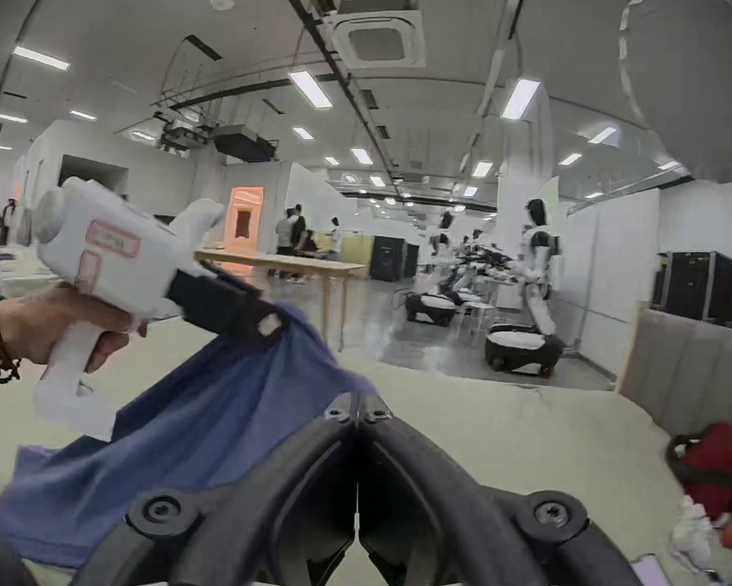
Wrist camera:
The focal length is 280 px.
In this picture, how far from the camera is the spot at 273,224 in feet?
23.1

Quick one: depth of the spot at 368,38 in feet?
7.5

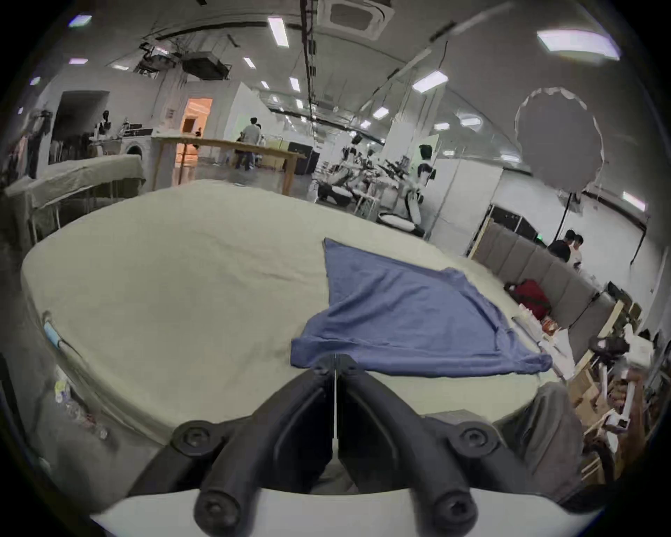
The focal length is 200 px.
In this picture, how far from the camera is the spot at 298,222 in feet?
2.3

Quick one: depth of the spot at 484,192 in feet?
7.7

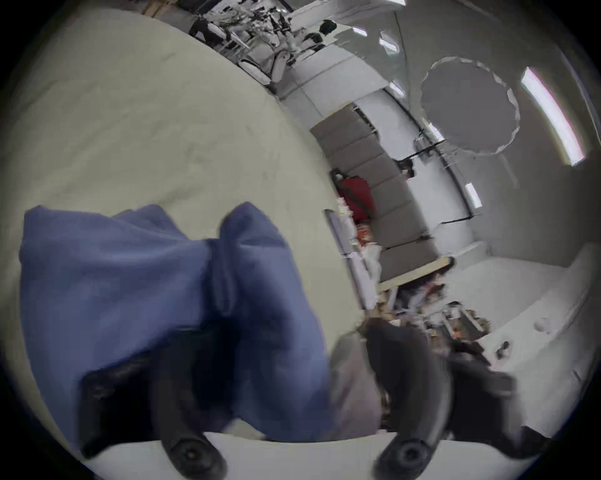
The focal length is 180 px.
In this picture, how far from the camera is the spot at 305,153 in feet?
2.2

Quick one: depth of the spot at 333,254 in feet?
1.5

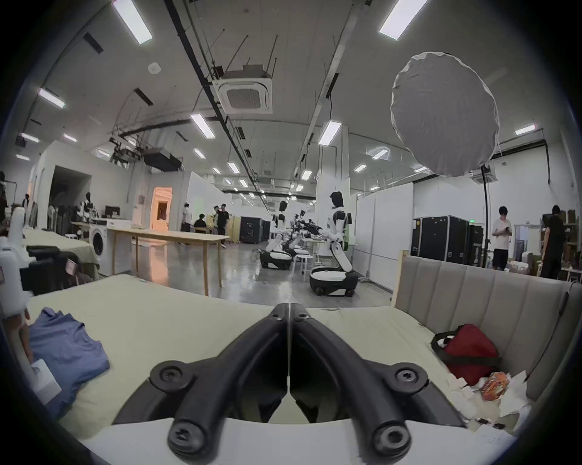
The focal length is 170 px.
In this picture, how far from the camera is the spot at 330,275 in feet?
7.7

Quick one: depth of the spot at 290,84 in feet?
12.6

